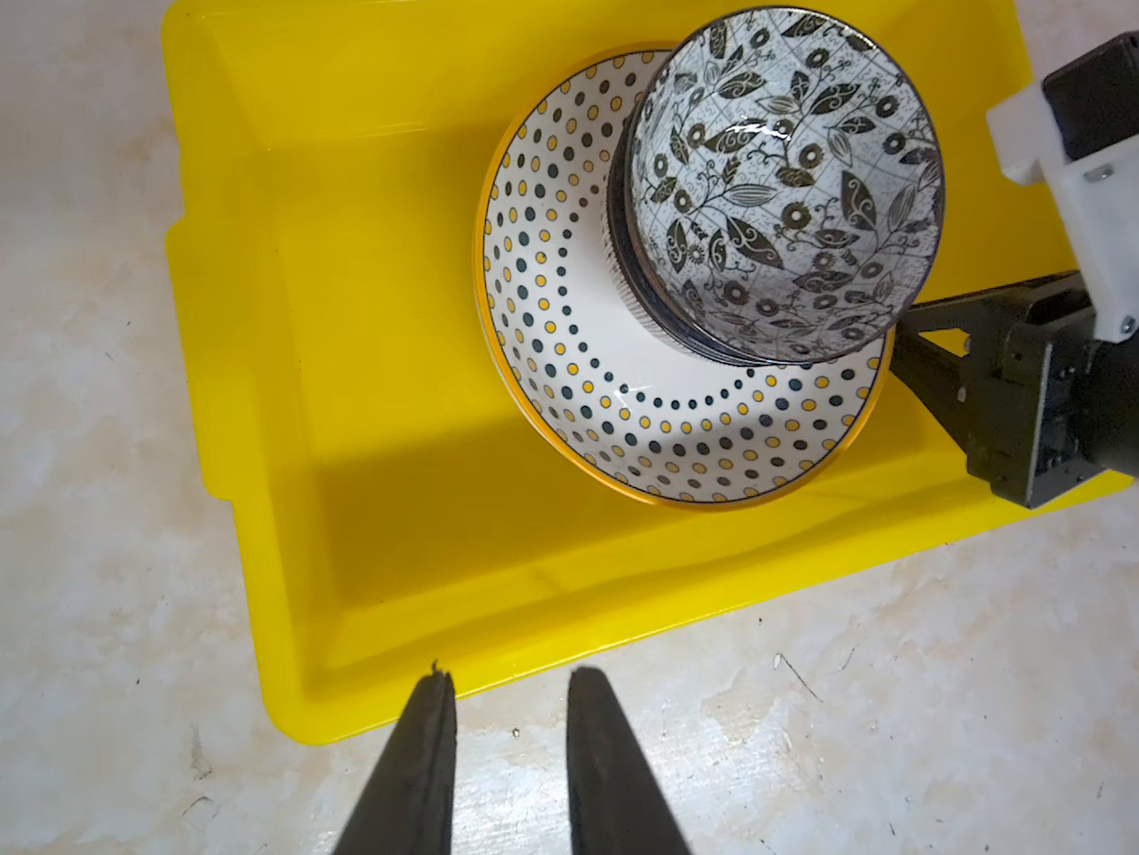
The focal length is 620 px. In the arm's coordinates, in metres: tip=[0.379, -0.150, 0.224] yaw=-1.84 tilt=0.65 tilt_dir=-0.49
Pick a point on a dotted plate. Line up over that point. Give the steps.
Dotted plate: pixel (676, 427)
Where the gripper would land: (430, 554)
Offset right in the image ≈ 0.108 m
Offset up in the image ≈ 0.054 m
Image right, in the arm's axes = (cos(yaw), sin(yaw)) = (cos(-1.84), sin(-1.84)) = (-0.266, -0.964)
Image up, in the arm's axes = (-sin(yaw), cos(yaw)) = (0.964, -0.266)
Move = offset right × image right + offset up × image up = 0.108 × (-0.266, -0.964) + 0.054 × (0.964, -0.266) = (0.023, -0.118) m
Goal = tip + move = (0.379, -0.150) + (0.023, -0.118) = (0.402, -0.268) m
Length of the move = √(0.023² + (-0.118)²) = 0.120 m
Lined up already (within 0.02 m)? 0.120 ≥ 0.02, so no
